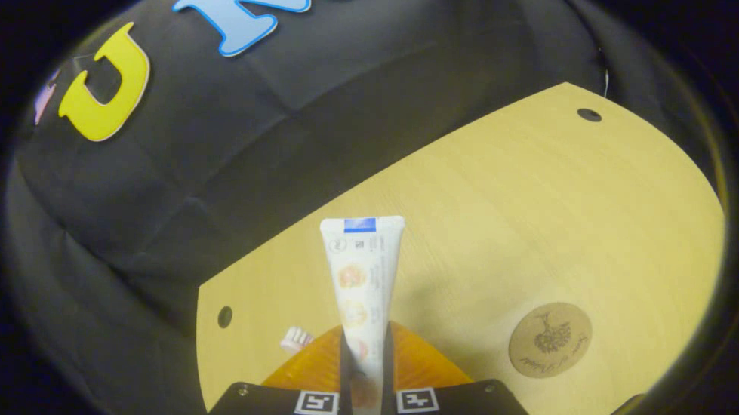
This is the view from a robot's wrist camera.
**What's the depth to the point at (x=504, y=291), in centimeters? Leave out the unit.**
21.9

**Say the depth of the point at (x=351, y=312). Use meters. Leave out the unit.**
0.111

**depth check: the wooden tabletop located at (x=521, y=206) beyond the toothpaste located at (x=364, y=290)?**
Yep

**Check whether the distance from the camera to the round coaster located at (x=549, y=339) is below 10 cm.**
Nope

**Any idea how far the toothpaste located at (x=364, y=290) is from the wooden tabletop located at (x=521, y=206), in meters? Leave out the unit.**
0.272

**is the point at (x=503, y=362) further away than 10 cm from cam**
Yep

